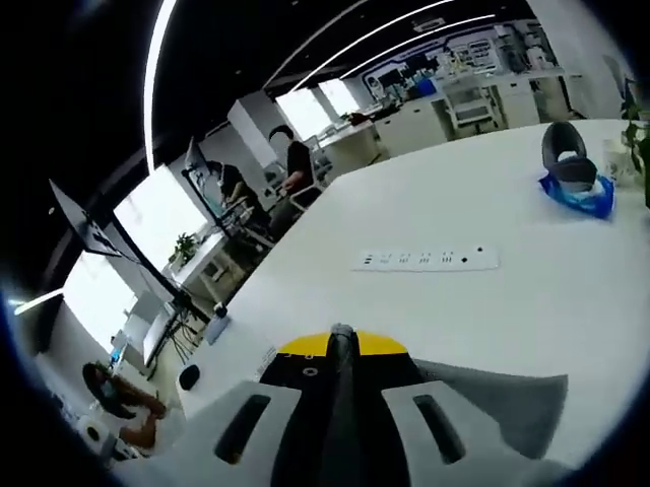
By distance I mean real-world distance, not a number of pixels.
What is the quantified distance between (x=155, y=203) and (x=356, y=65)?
650.9cm

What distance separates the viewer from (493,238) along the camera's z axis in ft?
0.953

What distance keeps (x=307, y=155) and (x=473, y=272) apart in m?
2.082

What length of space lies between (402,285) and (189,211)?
4.719 metres

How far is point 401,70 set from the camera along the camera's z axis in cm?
407.6

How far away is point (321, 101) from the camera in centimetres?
505.5

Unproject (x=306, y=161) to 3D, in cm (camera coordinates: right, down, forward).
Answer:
(-31.4, -75.5, 208.5)

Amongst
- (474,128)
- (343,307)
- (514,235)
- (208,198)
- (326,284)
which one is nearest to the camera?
(514,235)

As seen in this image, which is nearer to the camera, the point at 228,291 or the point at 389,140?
the point at 389,140

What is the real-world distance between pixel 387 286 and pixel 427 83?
3.281m

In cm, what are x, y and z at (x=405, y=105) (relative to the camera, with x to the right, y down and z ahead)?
(94.5, -180.4, 245.5)

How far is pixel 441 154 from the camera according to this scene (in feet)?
2.105

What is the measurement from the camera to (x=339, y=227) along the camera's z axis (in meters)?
0.636

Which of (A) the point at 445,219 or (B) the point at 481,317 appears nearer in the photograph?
(B) the point at 481,317

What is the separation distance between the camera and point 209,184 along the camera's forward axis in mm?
1595

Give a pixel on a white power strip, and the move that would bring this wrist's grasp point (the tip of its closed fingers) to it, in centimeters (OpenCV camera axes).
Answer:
(427, 261), offset (14.5, -1.1, 22.1)

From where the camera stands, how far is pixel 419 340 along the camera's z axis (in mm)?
247

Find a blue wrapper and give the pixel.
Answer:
(592, 202)

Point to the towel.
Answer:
[508,401]

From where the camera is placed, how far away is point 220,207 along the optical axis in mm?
1686
